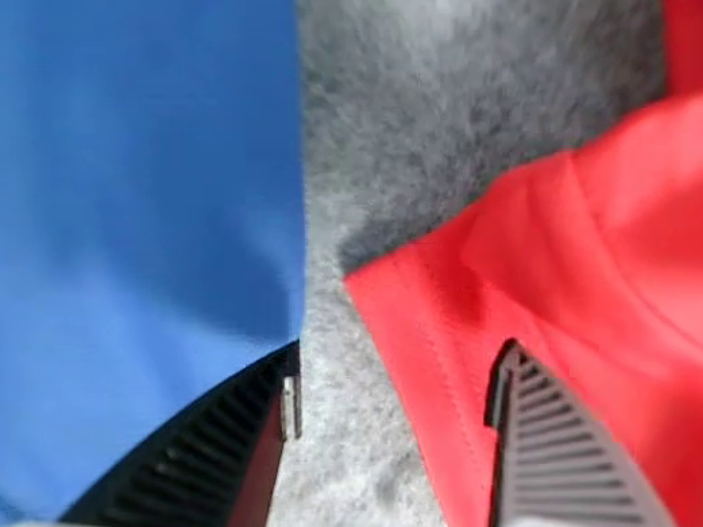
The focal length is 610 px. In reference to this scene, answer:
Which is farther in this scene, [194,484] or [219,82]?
[219,82]

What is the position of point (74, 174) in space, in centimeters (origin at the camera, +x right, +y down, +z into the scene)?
(-5.5, -1.8, 12.1)

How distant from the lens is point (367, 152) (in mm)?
130

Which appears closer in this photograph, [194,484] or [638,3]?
[194,484]

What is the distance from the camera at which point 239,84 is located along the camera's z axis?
0.120 meters

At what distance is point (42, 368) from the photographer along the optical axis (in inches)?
5.11

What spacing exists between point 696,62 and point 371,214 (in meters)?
0.071

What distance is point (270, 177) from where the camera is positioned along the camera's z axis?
12.5 centimetres

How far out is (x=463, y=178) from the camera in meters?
0.133

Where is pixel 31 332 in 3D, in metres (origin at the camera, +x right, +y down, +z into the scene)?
(-0.068, 0.015, 0.128)

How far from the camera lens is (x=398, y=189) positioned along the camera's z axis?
0.132 m

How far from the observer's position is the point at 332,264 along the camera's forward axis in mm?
133

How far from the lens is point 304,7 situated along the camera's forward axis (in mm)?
123

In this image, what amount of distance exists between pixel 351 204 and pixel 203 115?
0.036 meters

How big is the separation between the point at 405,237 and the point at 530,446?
0.055 metres

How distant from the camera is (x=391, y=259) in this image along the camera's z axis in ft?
0.426

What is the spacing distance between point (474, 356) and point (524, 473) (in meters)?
0.049

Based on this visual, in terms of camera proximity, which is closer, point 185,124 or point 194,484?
point 194,484

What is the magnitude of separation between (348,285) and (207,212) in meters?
0.033

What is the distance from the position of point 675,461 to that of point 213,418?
10.7 centimetres

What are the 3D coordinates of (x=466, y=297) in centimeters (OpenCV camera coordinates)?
(2.5, 0.7, 13.3)
